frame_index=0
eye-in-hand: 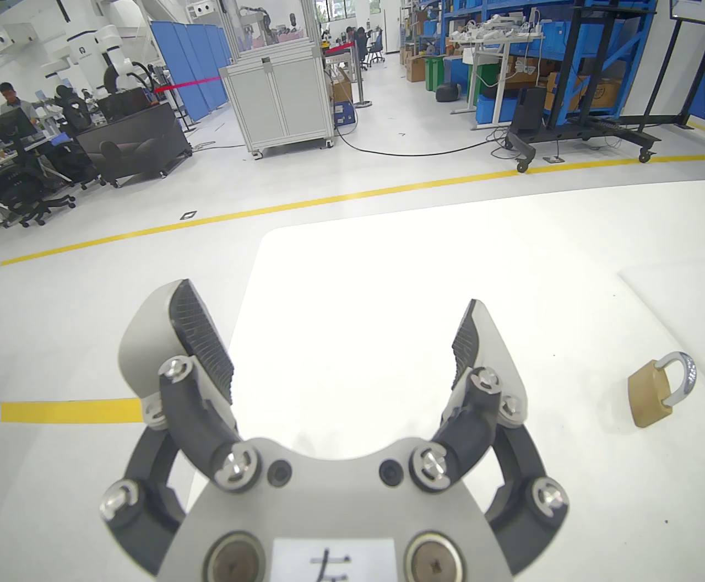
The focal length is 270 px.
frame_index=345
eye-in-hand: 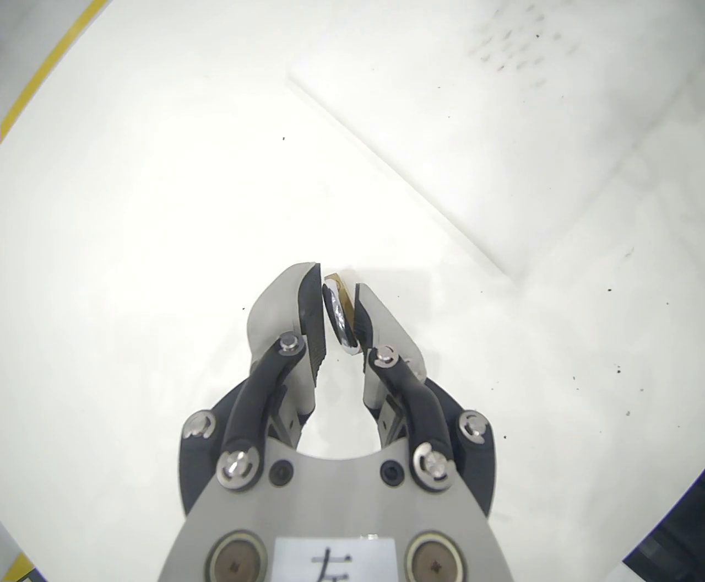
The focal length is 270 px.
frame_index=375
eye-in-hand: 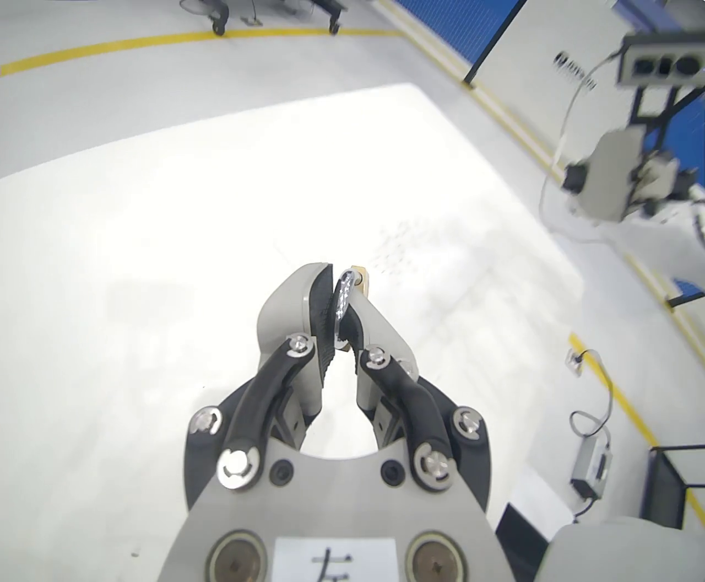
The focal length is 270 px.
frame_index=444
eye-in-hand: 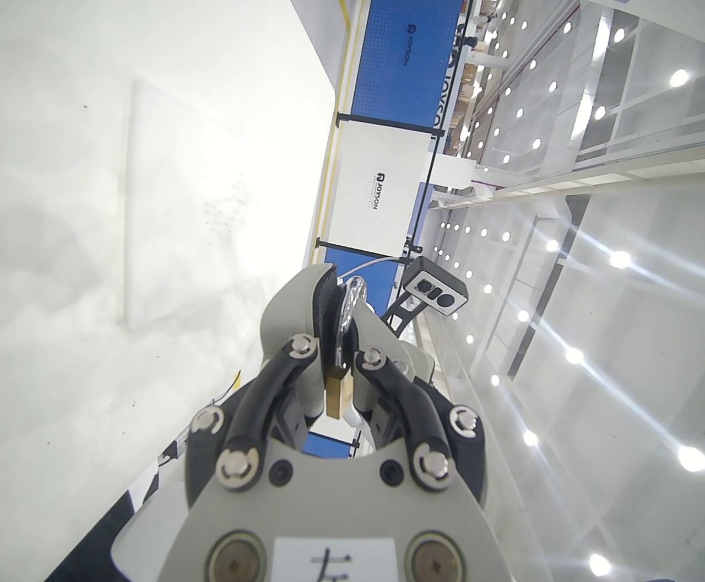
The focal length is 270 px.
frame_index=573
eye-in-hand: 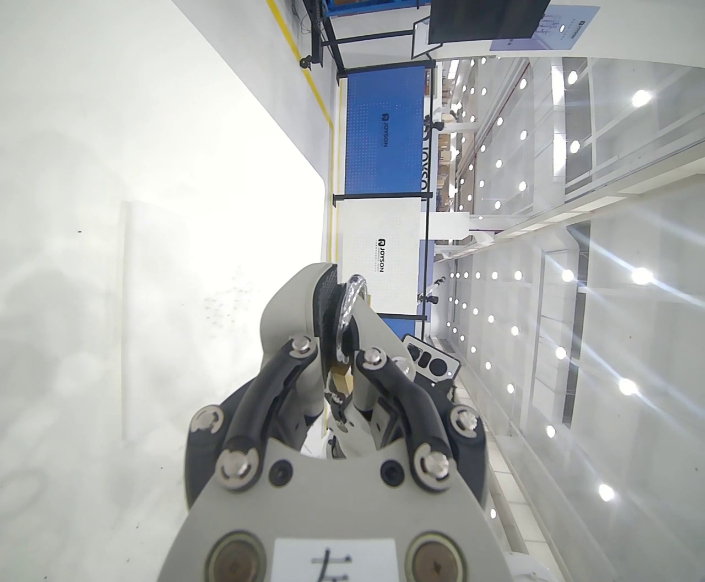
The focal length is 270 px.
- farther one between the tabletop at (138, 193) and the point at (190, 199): the point at (190, 199)
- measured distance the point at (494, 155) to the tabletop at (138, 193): 266.9 in
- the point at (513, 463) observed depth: 183.2 in
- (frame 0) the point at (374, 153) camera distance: 100.4 in
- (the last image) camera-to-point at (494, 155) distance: 212.3 in
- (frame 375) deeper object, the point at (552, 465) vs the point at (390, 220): the point at (552, 465)
